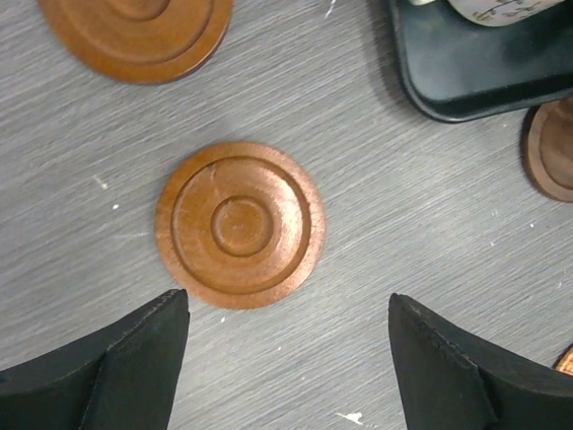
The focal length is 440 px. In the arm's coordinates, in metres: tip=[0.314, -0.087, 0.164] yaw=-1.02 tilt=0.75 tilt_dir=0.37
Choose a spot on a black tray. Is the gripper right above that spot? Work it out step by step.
Black tray: pixel (513, 86)
Spot straight below the gripper: (254, 243)
Offset right in the picture ≈ 0.182 m
Offset up in the picture ≈ 0.107 m
Picture right, in the arm's axes = (cos(yaw), sin(yaw)) = (cos(-1.02), sin(-1.02)) = (0.523, -0.852)
Picture up, in the arm's axes = (-sin(yaw), cos(yaw)) = (0.852, 0.523)
Move = offset right × picture right + offset up × picture up = 0.182 × (0.523, -0.852) + 0.107 × (0.852, 0.523) = (0.186, -0.099) m
New position = tip + move = (0.314, -0.087) + (0.186, -0.099) = (0.500, -0.186) m
Length of the move = √(0.186² + (-0.099)²) = 0.211 m
Lined up (within 0.02 m)? 0.211 ≥ 0.02, so no
